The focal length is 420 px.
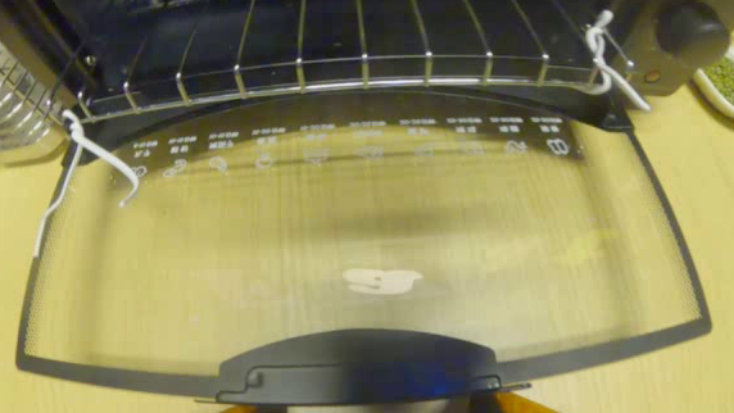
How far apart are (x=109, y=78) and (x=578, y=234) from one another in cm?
25.2

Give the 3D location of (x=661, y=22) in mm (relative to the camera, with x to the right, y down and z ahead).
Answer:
(135, -97, 134)

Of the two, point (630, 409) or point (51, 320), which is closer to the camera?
point (630, 409)

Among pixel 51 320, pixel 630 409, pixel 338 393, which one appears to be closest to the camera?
pixel 338 393

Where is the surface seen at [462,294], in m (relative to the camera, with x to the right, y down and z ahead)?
(0.041, 0.043, 0.169)

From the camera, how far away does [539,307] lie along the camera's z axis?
0.165 m

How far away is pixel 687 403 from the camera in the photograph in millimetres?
136

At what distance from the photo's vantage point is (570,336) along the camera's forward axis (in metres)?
0.159

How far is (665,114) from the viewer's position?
211 millimetres

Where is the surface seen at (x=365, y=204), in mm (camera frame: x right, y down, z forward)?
(-1, -1, 188)

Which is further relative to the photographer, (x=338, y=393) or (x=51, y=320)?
(x=51, y=320)

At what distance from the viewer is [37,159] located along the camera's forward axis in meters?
0.220

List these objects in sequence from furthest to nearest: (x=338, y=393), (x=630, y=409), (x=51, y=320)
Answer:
(x=51, y=320)
(x=630, y=409)
(x=338, y=393)

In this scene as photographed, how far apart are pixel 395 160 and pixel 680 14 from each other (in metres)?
0.166

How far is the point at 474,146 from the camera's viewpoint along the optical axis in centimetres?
20.1

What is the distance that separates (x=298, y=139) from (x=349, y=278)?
8.6cm

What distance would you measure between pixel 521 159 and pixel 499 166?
13 millimetres

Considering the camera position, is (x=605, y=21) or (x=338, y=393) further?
(x=605, y=21)

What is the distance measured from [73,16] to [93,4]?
22 mm

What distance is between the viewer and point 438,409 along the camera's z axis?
5.84 inches

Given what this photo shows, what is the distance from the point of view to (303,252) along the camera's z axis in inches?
7.06

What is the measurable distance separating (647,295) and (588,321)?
0.127ft

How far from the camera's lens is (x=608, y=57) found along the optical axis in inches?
6.09
